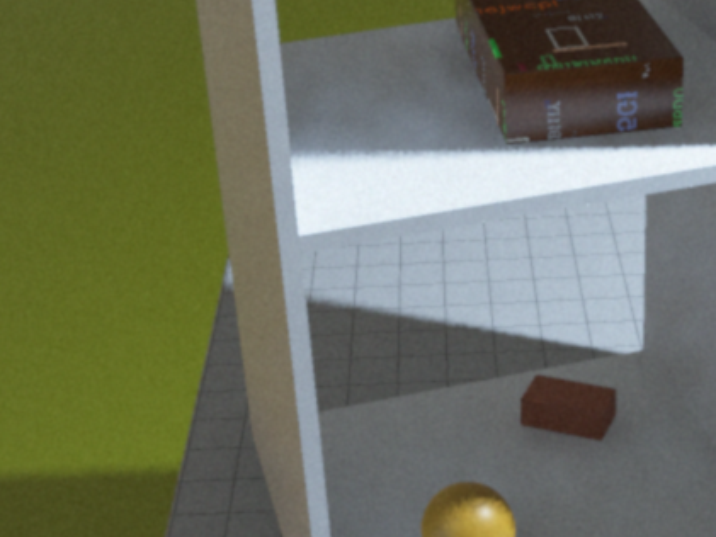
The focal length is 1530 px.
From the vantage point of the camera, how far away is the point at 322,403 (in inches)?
43.93

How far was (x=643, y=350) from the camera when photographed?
112.7 cm

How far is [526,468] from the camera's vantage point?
1012mm

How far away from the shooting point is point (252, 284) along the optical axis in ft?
2.924

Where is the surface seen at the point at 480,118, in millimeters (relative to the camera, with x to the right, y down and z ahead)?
(67, -82, 832)

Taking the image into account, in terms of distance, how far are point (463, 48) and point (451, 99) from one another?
0.079 metres

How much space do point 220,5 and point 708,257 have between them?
36.8 centimetres

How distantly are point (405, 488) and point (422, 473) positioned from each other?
0.77 inches

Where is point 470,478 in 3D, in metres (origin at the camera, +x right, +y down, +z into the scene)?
(0.074, 0.138, 1.007)

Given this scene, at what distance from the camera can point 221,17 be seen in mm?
803

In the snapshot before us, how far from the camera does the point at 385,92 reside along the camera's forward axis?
0.874 m

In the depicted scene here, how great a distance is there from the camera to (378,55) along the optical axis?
92.6 cm

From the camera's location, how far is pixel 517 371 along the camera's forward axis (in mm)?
1134

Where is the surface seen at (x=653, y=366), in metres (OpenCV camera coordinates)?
(0.215, 0.071, 1.108)

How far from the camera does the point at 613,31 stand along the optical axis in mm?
821

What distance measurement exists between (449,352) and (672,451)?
0.692 feet
